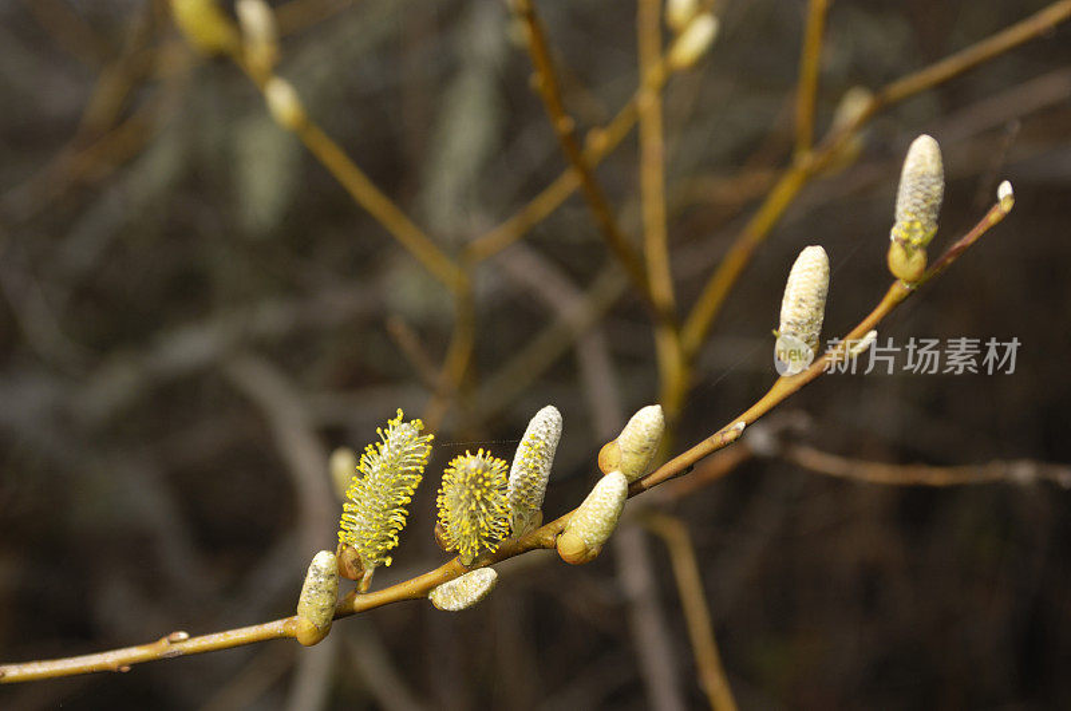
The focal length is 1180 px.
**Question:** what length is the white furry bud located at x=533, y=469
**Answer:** 0.023 m

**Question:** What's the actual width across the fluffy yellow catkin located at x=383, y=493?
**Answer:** 0.011 m

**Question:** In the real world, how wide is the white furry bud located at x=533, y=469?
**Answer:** 0.007 m

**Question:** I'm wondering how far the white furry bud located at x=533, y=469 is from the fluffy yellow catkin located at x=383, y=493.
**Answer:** 0.028 m

